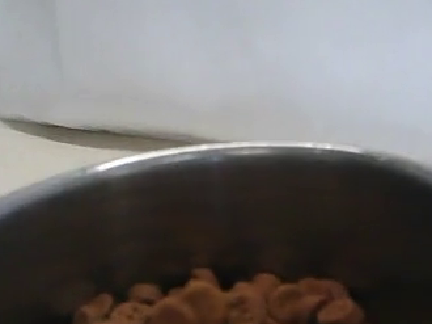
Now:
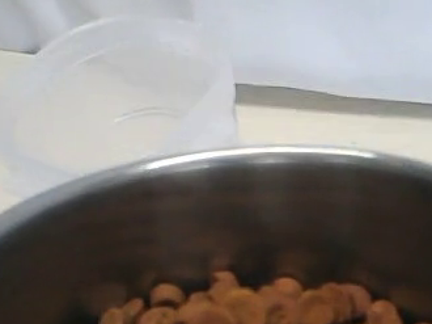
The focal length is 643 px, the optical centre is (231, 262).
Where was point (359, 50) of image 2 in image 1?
[240, 73]
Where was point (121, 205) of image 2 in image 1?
moved
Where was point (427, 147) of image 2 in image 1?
hidden
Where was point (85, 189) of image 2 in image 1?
moved
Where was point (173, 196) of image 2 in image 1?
moved
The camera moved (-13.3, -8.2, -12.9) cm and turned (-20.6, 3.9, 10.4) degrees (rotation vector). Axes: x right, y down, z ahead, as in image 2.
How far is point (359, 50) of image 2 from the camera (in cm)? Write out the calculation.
Same point in image 1: (240, 73)
Lens distortion: small
Corrected for the turn = (240, 73) rotated by (20.6, -3.9, -10.4) degrees = (128, -216)
Parallax in y = -216 - 50 = -266 px
Pixels from centre = -216 - 262 = -478 px
Depth = (focal length × move down - pixels from centre × move ahead) / parallax = (643 × (-8.2) - (-478) × (-12.9)) / (-266) = (-5272.6 - 6166.2) / (-266) = -11438.8 / (-266) = 43.0 cm
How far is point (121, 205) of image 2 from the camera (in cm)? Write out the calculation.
Same point in image 1: it moved, so can't triangulate
Depth ≈ 12.8 cm
